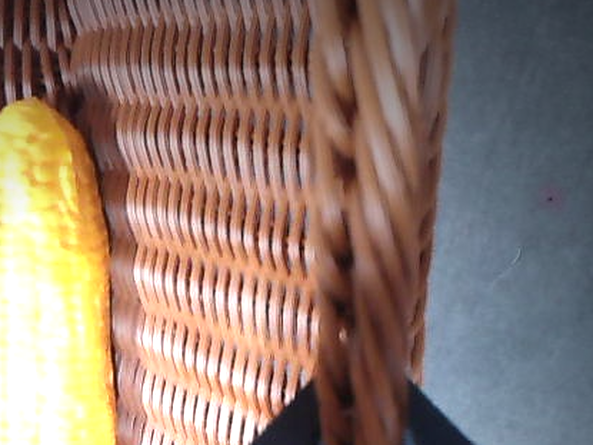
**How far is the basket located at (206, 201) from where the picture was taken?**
The basket located at (206, 201) lies at roughly 7.3 inches from the camera.

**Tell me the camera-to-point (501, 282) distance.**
Relative to the camera, point (501, 282) sits at a depth of 10.8 inches.

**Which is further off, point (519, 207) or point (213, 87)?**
Between point (519, 207) and point (213, 87), the more distant from the lens is point (519, 207).

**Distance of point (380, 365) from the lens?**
In this image, the depth of point (380, 365) is roughly 3.7 inches.

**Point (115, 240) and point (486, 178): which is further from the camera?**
Of the two, point (115, 240) and point (486, 178), the farther is point (486, 178).

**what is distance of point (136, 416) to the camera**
The distance between the lens and point (136, 416) is 8.3 inches.

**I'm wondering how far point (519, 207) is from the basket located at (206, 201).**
The distance from the basket located at (206, 201) to point (519, 207) is 5.8 inches.

